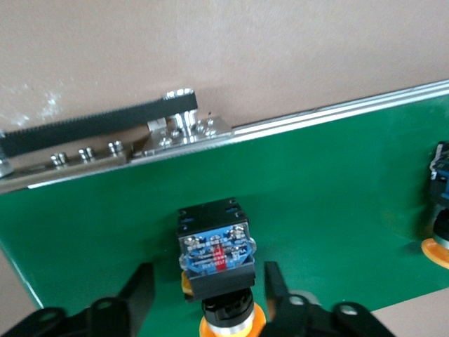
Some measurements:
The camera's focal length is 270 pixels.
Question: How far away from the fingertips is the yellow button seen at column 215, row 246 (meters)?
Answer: 0.043 m

